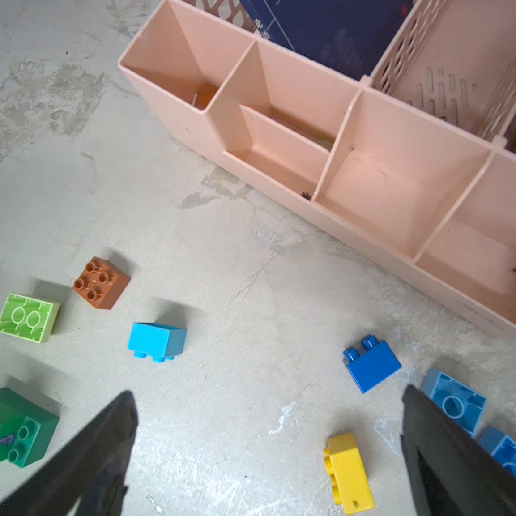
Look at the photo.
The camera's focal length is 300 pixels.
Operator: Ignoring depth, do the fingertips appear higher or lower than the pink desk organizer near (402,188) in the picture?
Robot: Lower.
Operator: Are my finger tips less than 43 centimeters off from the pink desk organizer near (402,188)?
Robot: Yes.
